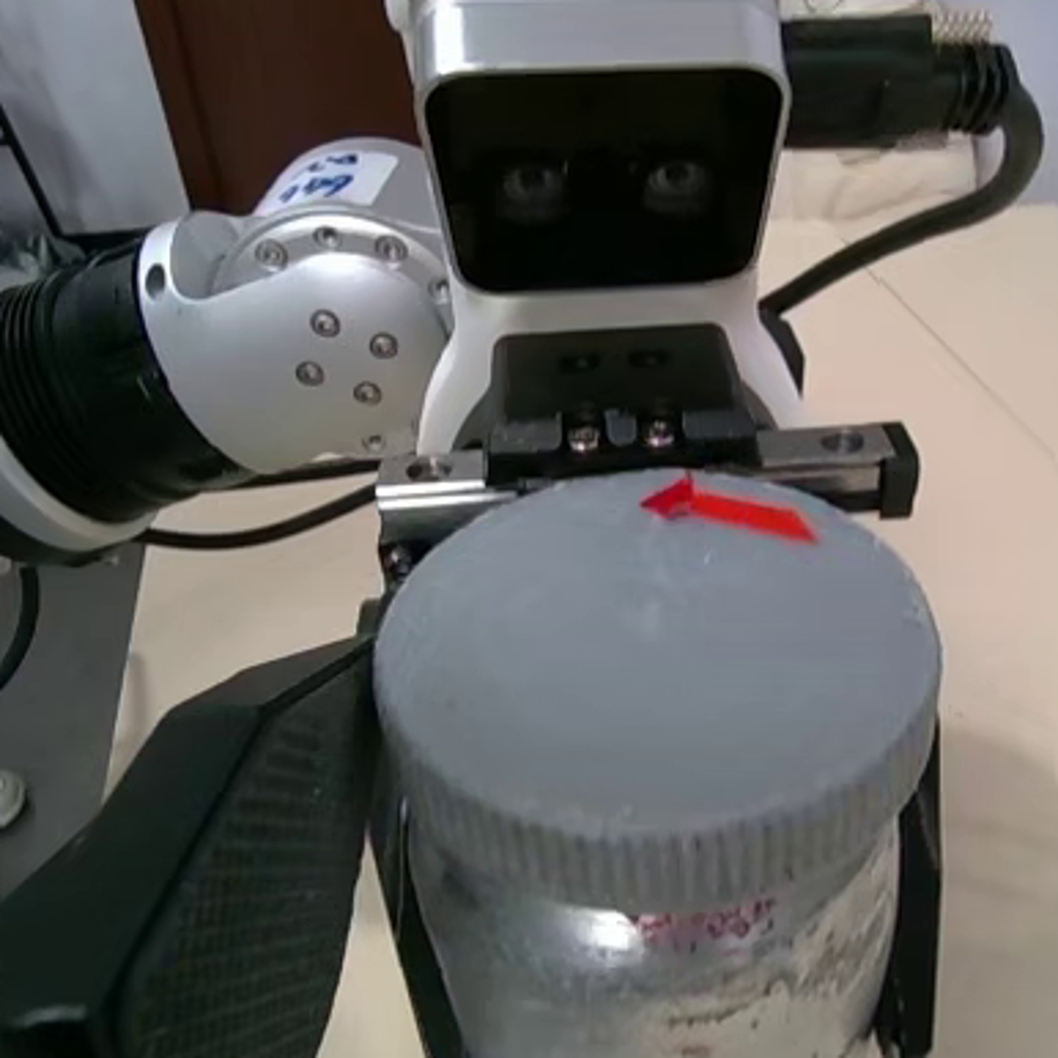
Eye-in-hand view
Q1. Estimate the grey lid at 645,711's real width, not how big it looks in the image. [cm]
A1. about 4.5 cm

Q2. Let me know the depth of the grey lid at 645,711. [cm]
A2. about 8.4 cm

